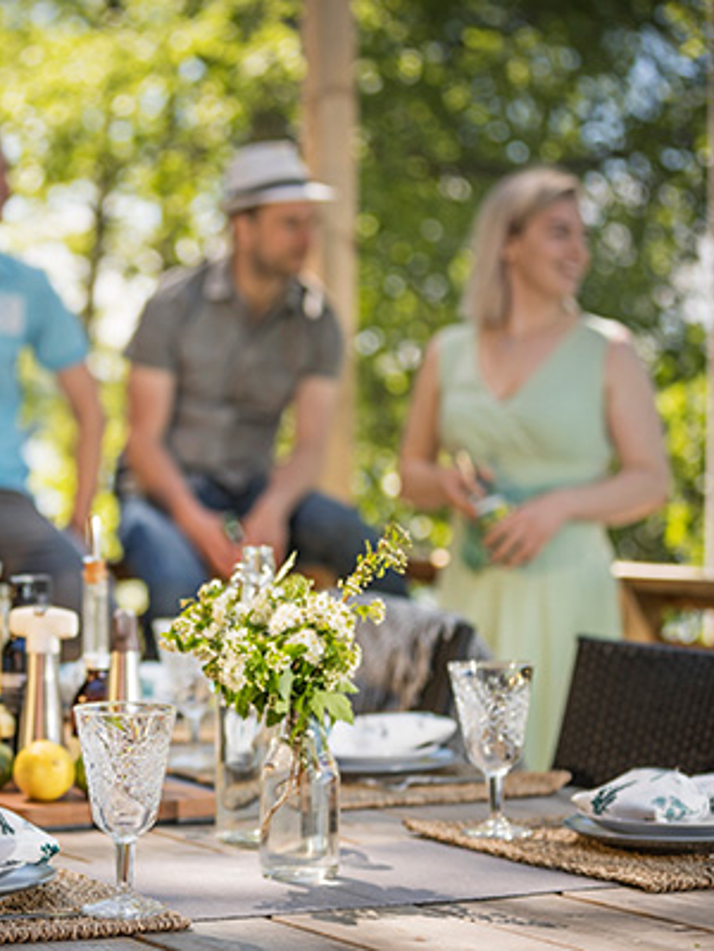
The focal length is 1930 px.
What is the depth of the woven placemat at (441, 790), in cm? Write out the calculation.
Edges: (340, 796), (568, 783)
Real size ~ 27.0 cm
Size in pixels = sqrt((568 - 340)**2 + (796 - 783)**2) = 228 px
Depth = focal length * real size / size in pixels = 1930 * 27.0 / 228 = 228.6 cm
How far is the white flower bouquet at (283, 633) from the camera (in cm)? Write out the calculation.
Edges: (159, 642), (405, 567)
Real size ~ 23.6 cm
Size in pixels = sqrt((405 - 159)**2 + (642 - 567)**2) = 257 px
Depth = focal length * real size / size in pixels = 1930 * 23.6 / 257 = 177.2 cm
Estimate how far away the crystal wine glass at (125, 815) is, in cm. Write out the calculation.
Edges: (125, 702), (118, 918)
Real size ~ 17.4 cm
Size in pixels = sqrt((125 - 118)**2 + (918 - 702)**2) = 216 px
Depth = focal length * real size / size in pixels = 1930 * 17.4 / 216 = 155.5 cm
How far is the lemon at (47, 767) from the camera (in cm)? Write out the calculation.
Edges: (43, 739), (43, 802)
Real size ~ 6.9 cm
Size in pixels = 802 - 739 = 63 px
Depth = focal length * real size / size in pixels = 1930 * 6.9 / 63 = 211.4 cm
